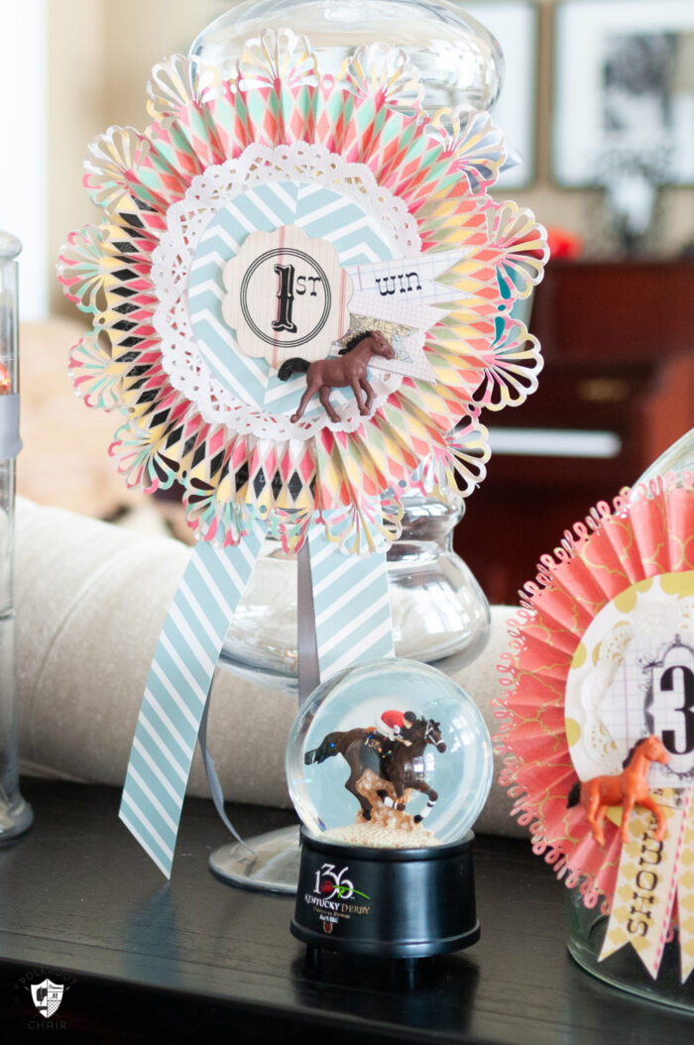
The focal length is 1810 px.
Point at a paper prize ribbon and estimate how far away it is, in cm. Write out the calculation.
Location: (266, 293)
Edge pixels: (166, 870), (360, 50)
Apparent size = √((360 - 166)² + (870 - 50)²) = 843 px
Actual size ≈ 35.3 cm
Distance = focal length · actual size / apparent size = 1810 · 35.3 / 843 = 75.8 cm
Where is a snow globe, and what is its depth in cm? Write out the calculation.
Location: (387, 811)
Edge pixels: (385, 955), (391, 658)
Apparent size = √((391 - 385)² + (955 - 658)²) = 297 px
Actual size ≈ 11.3 cm
Distance = focal length · actual size / apparent size = 1810 · 11.3 / 297 = 68.9 cm
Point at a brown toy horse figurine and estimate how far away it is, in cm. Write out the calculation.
Location: (384, 759)
Edge pixels: (305, 754), (444, 751)
Apparent size = √((444 - 305)² + (754 - 751)²) = 139 px
Actual size ≈ 5.3 cm
Distance = focal length · actual size / apparent size = 1810 · 5.3 / 139 = 69.0 cm
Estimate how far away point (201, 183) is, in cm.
75.7
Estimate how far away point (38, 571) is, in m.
0.972
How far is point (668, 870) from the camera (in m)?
0.654
